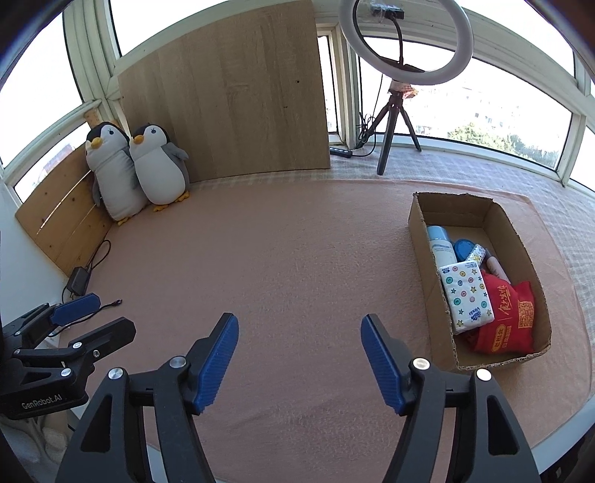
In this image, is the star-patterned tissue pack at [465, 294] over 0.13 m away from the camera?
yes

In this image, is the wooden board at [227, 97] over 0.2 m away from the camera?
yes

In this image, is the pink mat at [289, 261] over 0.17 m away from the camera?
yes

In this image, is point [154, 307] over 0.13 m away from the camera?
yes

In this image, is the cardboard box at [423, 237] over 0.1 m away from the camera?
yes

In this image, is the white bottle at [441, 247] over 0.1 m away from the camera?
yes

